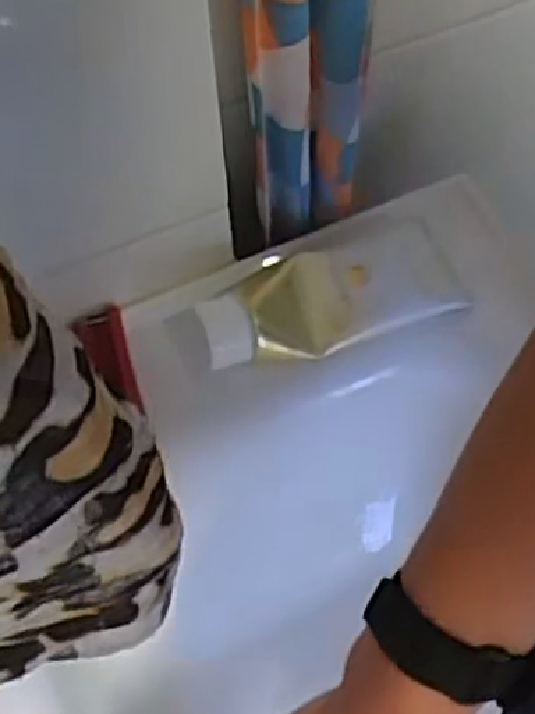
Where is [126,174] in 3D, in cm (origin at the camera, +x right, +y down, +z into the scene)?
(-8.0, -10.3, 54.0)

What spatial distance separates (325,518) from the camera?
25.44 inches

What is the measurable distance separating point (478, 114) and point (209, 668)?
0.443 metres

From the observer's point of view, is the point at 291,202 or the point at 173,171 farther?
the point at 291,202

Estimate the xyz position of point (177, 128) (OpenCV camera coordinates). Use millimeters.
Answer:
(-49, -126, 522)

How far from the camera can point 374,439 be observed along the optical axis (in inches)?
24.76

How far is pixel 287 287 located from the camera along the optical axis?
581 mm

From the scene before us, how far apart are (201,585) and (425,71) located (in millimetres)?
378

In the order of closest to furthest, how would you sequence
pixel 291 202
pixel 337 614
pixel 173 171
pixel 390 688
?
pixel 390 688 < pixel 173 171 < pixel 291 202 < pixel 337 614

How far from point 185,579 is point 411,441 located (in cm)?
17.3

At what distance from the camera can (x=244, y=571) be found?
2.122 ft

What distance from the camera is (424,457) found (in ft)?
2.107

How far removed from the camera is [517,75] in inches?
27.14

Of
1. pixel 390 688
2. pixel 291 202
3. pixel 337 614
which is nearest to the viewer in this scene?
pixel 390 688

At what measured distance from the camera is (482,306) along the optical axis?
0.606 metres

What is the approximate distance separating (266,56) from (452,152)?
0.271 meters

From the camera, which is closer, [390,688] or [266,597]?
[390,688]

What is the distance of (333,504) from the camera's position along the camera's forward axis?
0.644 metres

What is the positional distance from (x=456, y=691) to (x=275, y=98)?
0.322m

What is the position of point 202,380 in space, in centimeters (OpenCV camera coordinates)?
(-4.0, 1.5, 60.7)

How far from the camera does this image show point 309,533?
2.128ft

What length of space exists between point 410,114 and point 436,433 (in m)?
0.229

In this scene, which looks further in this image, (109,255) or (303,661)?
(303,661)
